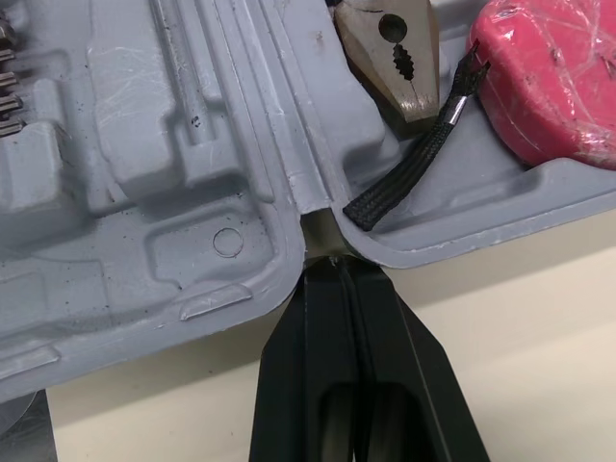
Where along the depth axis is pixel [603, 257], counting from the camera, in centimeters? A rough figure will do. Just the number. 10
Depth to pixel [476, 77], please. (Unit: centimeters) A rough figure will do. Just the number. 10
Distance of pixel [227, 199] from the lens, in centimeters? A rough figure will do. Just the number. 10
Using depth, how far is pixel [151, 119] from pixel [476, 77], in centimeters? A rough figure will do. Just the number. 9
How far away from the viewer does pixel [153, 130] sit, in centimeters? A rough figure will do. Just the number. 10
